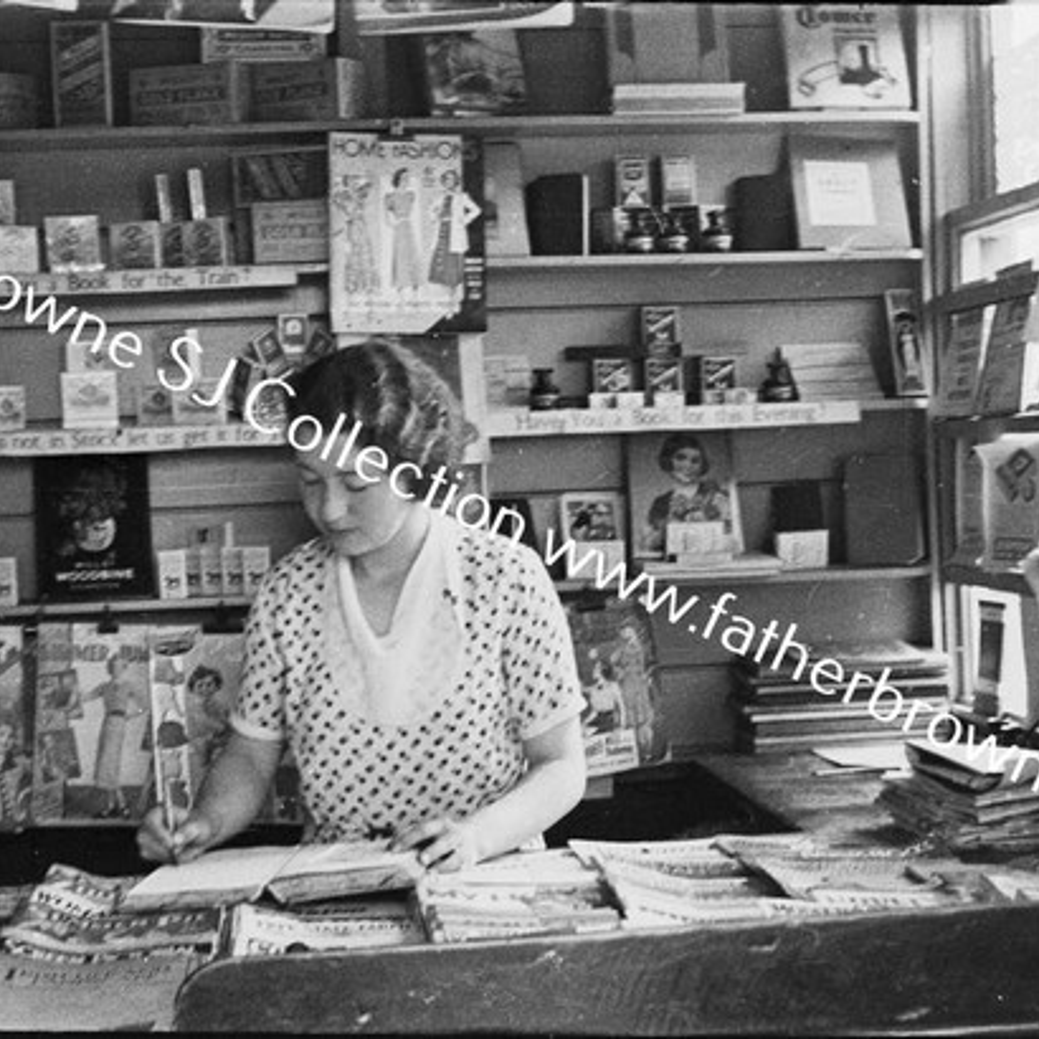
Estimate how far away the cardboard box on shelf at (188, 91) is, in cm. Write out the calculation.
Opposite edges: (128, 97), (248, 93)
Real size: about 28.0 cm
Size in pixels = sqrt((248 - 128)^2 + (97 - 93)^2) = 120 px
Focal length: about 1500 px
Distance = focal length * real size / size in pixels = 1500 * 28.0 / 120 = 350.0 cm
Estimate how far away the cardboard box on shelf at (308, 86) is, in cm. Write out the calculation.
Opposite edges: (248, 92), (366, 88)
Real size: about 27.7 cm
Size in pixels = sqrt((366 - 248)^2 + (92 - 88)^2) = 118 px
Distance = focal length * real size / size in pixels = 1500 * 27.7 / 118 = 352.1 cm
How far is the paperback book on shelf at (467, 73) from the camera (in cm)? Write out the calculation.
Opposite edges: (423, 73), (524, 73)
Real size: about 23.6 cm
Size in pixels = 524 - 423 = 101 px
Distance = focal length * real size / size in pixels = 1500 * 23.6 / 101 = 350.5 cm
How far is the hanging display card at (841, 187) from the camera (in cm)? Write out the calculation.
Opposite edges: (791, 193), (906, 193)
Real size: about 27.5 cm
Size in pixels = 906 - 791 = 115 px
Distance = focal length * real size / size in pixels = 1500 * 27.5 / 115 = 358.7 cm
